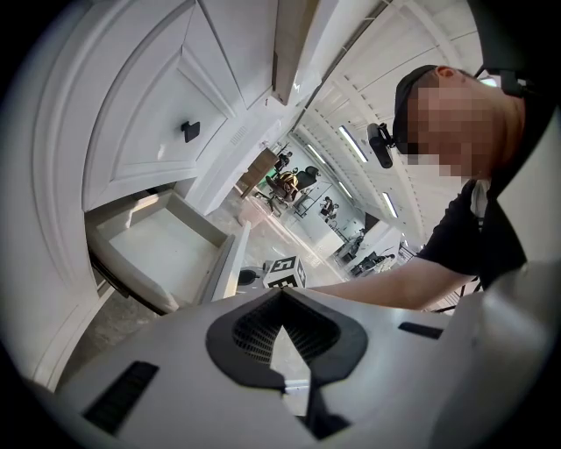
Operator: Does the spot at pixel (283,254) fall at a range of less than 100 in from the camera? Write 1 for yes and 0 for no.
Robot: 1
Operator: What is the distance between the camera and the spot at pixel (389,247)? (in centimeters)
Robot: 552.0 cm
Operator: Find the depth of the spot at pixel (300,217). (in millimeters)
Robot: 5139 mm
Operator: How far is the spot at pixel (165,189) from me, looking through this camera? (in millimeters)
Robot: 280 mm
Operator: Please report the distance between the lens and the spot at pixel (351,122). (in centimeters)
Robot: 282.4 cm
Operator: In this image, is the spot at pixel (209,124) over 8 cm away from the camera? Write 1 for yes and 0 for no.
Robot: 1
